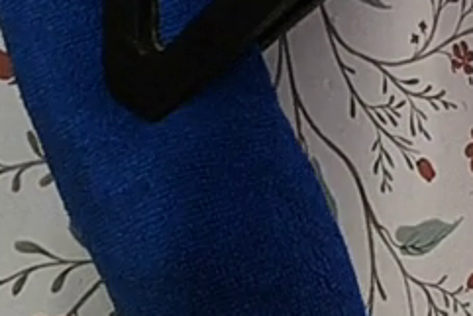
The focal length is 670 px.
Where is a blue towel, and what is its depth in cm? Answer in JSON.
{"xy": [209, 230], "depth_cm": 13.2}
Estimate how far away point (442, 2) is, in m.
0.236
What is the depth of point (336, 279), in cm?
13.5
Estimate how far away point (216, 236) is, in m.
0.132
